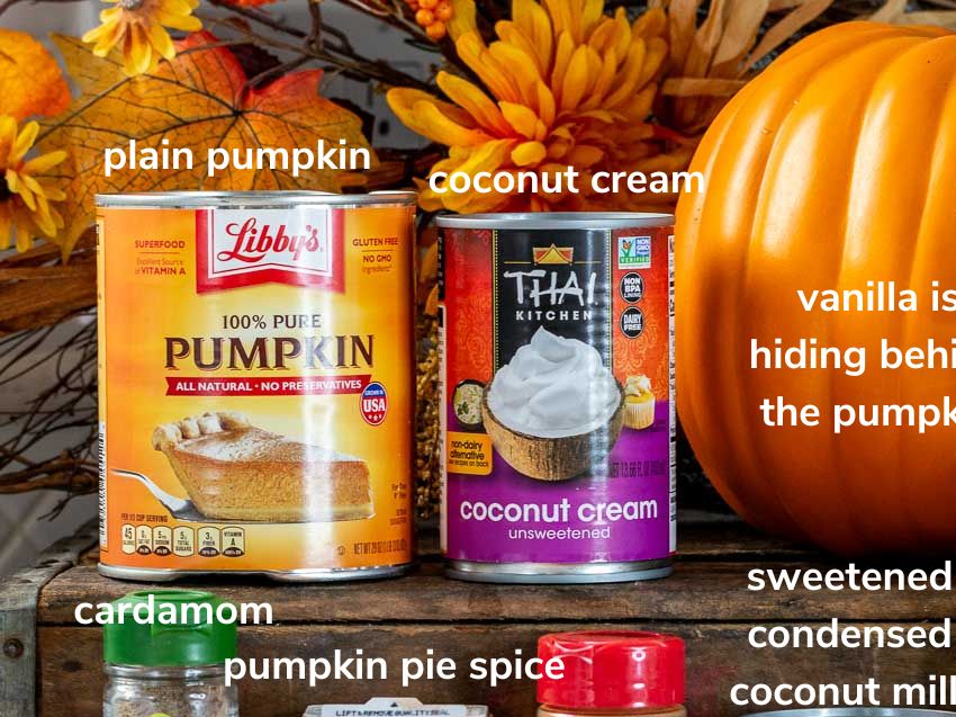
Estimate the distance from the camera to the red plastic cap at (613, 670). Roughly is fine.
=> approx. 876 millimetres
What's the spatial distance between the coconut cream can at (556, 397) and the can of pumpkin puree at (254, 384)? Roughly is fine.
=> approx. 95 millimetres
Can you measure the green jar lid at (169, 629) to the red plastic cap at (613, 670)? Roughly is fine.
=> approx. 132 millimetres
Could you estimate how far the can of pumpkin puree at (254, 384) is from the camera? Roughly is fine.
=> approx. 929 millimetres
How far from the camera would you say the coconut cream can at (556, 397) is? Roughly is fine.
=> approx. 931 millimetres
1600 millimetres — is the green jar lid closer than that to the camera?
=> yes
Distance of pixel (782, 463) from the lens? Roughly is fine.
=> approx. 987 millimetres
